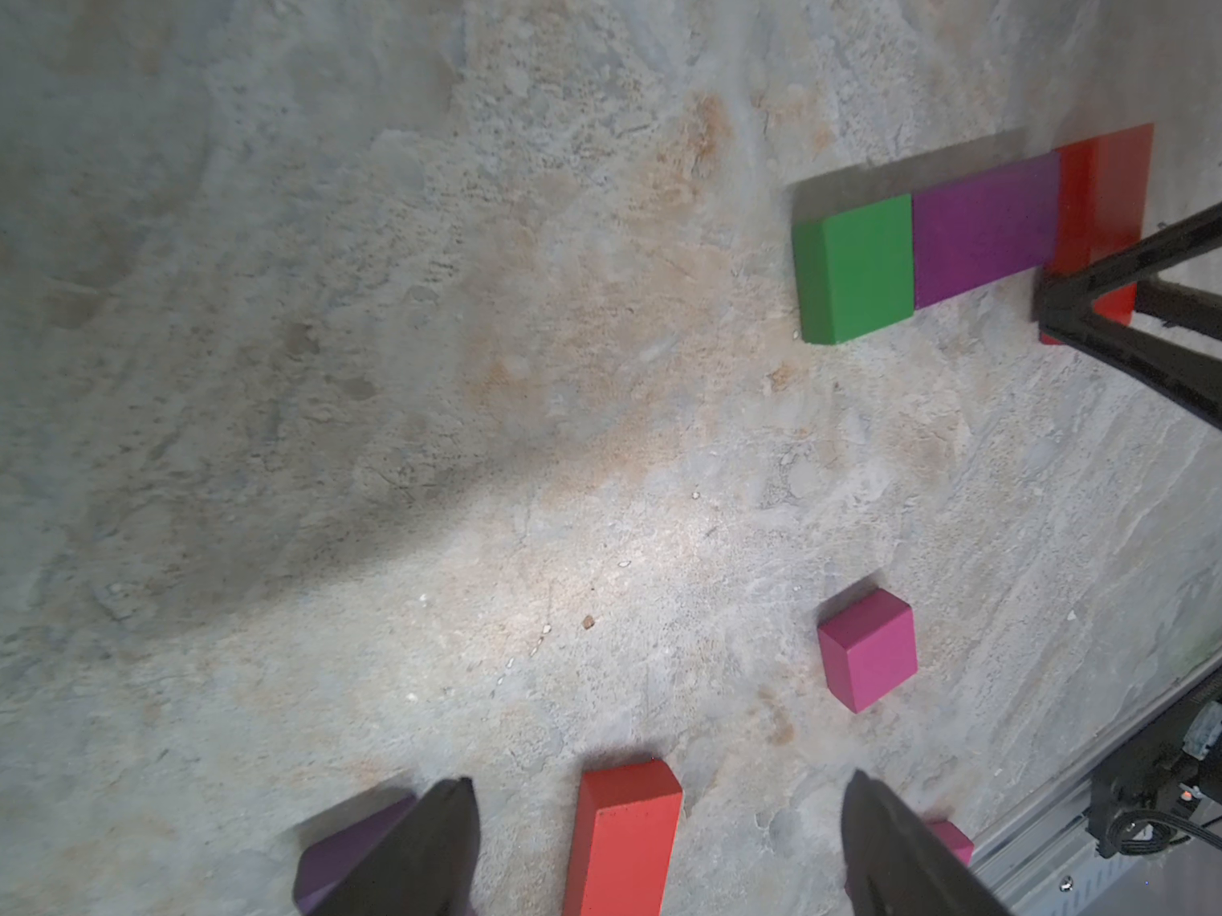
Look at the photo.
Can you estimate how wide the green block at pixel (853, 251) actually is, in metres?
0.03m
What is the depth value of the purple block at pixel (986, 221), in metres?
0.15m
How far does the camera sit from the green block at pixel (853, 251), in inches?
5in
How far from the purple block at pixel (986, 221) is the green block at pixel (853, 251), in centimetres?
5cm
